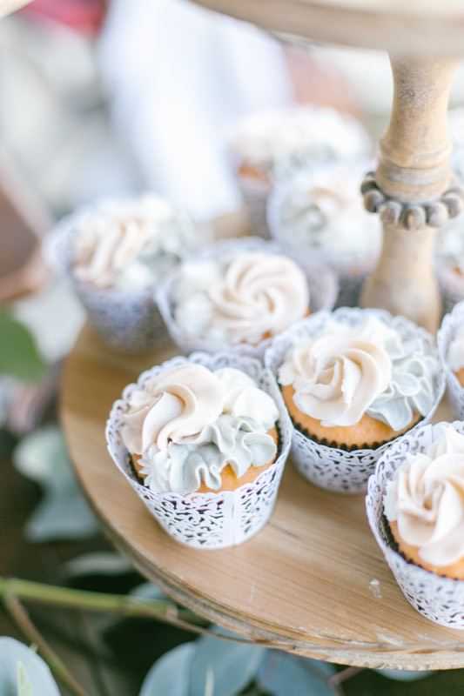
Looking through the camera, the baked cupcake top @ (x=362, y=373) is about 19.8 inches away.
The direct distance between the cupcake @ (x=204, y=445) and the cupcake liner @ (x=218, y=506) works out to 1.1 inches.
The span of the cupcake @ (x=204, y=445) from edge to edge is 2.9 inches.
